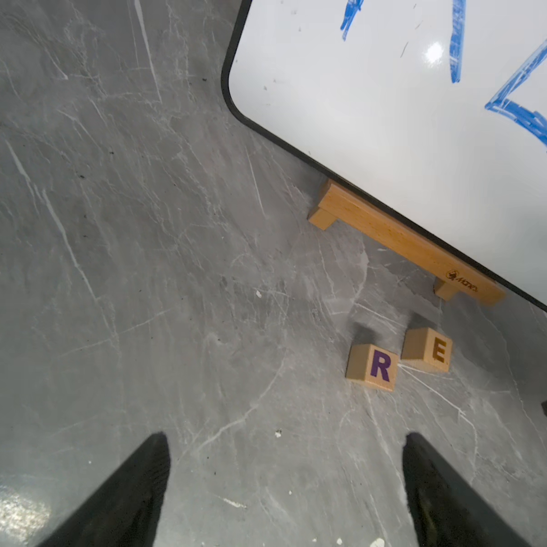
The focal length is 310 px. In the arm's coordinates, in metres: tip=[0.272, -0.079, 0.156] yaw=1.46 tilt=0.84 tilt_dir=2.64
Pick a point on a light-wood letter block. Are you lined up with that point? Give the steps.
Light-wood letter block: pixel (370, 361)
Where the gripper would land if lowered vertically: (213, 405)
Offset right in the image ≈ 0.118 m
Offset up in the image ≈ 0.028 m
Image right, in the arm's axes = (cos(yaw), sin(yaw)) = (cos(1.46), sin(1.46)) = (0.111, 0.994)
Image up, in the arm's axes = (-sin(yaw), cos(yaw)) = (-0.994, 0.111)
Move = offset right × image right + offset up × image up = 0.118 × (0.111, 0.994) + 0.028 × (-0.994, 0.111) = (-0.015, 0.120) m
Goal = tip + move = (0.272, -0.079) + (-0.015, 0.120) = (0.257, 0.041) m
Distance to move = √((-0.015)² + 0.120²) = 0.121 m
Lined up (within 0.02 m)? 0.121 ≥ 0.02, so no
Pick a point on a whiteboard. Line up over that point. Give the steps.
Whiteboard: pixel (538, 124)
Where the gripper would land if lowered vertically: (213, 405)
Offset right in the image ≈ 0.178 m
Offset up in the image ≈ 0.169 m
Image right, in the arm's axes = (cos(yaw), sin(yaw)) = (cos(1.46), sin(1.46)) = (0.111, 0.994)
Image up, in the arm's axes = (-sin(yaw), cos(yaw)) = (-0.994, 0.111)
Move = offset right × image right + offset up × image up = 0.178 × (0.111, 0.994) + 0.169 × (-0.994, 0.111) = (-0.148, 0.196) m
Goal = tip + move = (0.272, -0.079) + (-0.148, 0.196) = (0.124, 0.117) m
Distance to move = √((-0.148)² + 0.196²) = 0.246 m
Lined up before the move (within 0.02 m)? 0.246 ≥ 0.02, so no
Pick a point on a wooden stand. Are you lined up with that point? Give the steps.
Wooden stand: pixel (343, 206)
Where the gripper would land if lowered vertically: (213, 405)
Offset right in the image ≈ 0.082 m
Offset up in the image ≈ 0.139 m
Image right, in the arm's axes = (cos(yaw), sin(yaw)) = (cos(1.46), sin(1.46)) = (0.111, 0.994)
Image up, in the arm's axes = (-sin(yaw), cos(yaw)) = (-0.994, 0.111)
Move = offset right × image right + offset up × image up = 0.082 × (0.111, 0.994) + 0.139 × (-0.994, 0.111) = (-0.129, 0.097) m
Goal = tip + move = (0.272, -0.079) + (-0.129, 0.097) = (0.143, 0.018) m
Distance to move = √((-0.129)² + 0.097²) = 0.161 m
Lined up (within 0.02 m)? 0.161 ≥ 0.02, so no
